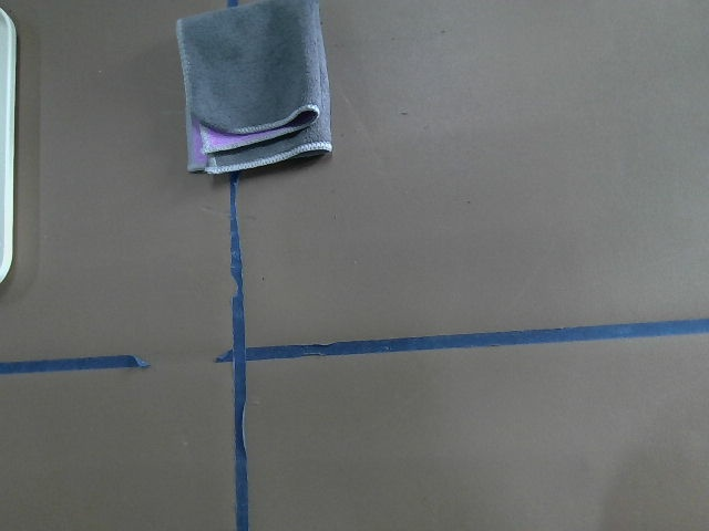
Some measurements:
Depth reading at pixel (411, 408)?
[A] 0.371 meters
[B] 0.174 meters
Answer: A
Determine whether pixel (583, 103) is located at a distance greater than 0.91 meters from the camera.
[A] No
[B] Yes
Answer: A
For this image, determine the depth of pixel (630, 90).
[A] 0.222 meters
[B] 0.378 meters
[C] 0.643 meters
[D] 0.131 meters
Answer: B
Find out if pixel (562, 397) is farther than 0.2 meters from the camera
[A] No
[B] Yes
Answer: B
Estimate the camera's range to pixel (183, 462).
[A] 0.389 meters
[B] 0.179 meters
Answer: A
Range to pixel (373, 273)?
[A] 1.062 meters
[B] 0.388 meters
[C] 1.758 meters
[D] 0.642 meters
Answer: B
